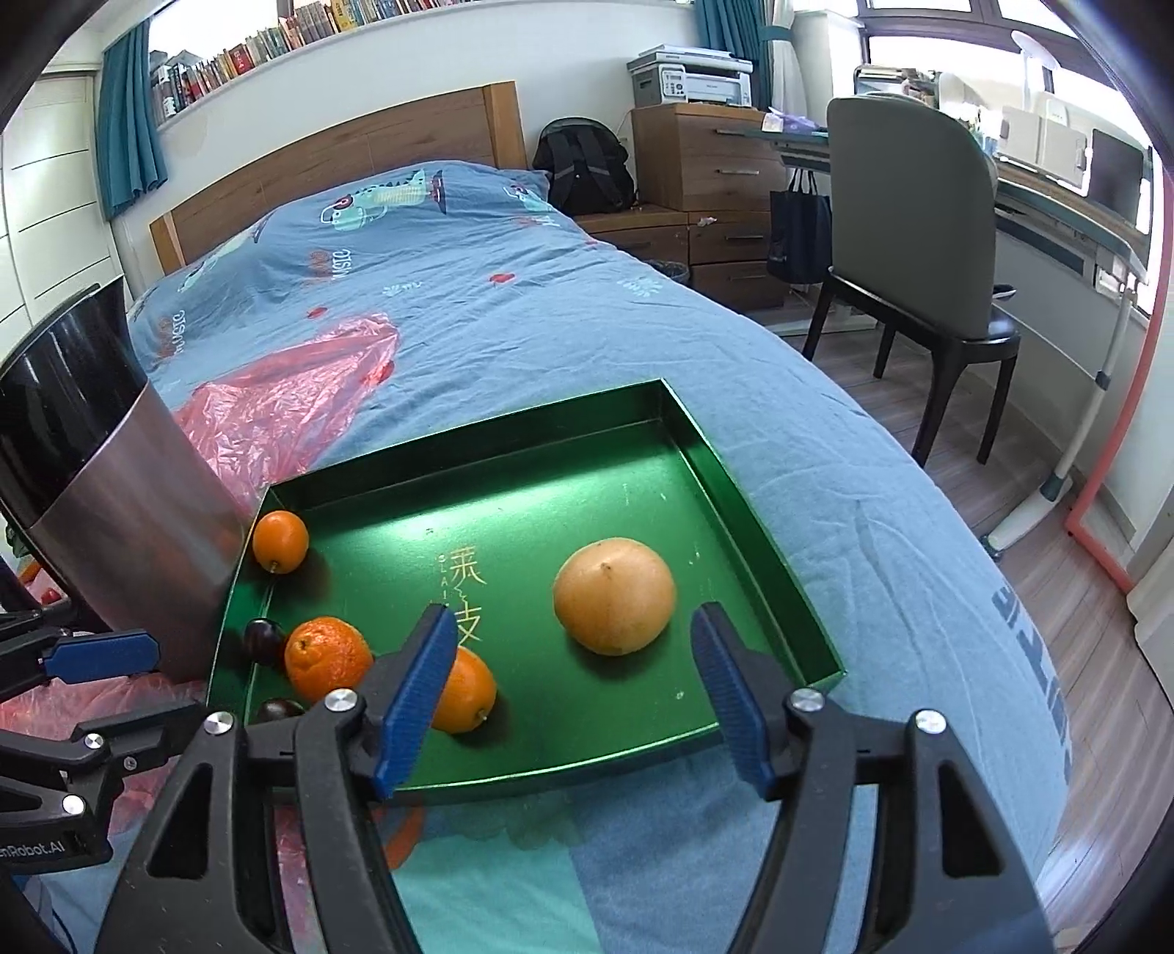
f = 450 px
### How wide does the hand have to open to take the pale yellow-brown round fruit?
Approx. 5.0 cm

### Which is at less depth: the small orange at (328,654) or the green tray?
The small orange

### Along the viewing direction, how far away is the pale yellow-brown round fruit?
Approx. 17.7 cm

